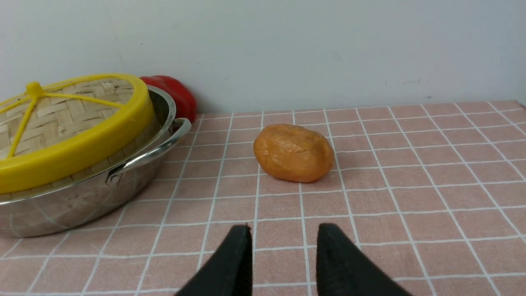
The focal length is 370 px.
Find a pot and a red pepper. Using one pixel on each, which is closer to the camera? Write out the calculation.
Pot: at (46, 213), depth ~ 34.5 cm
Red pepper: at (161, 81), depth ~ 53.3 cm
Comparison: 34.5 < 53.3
Closer to the camera: pot
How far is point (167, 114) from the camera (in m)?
0.441
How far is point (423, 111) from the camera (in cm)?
53.9
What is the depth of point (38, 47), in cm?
54.7
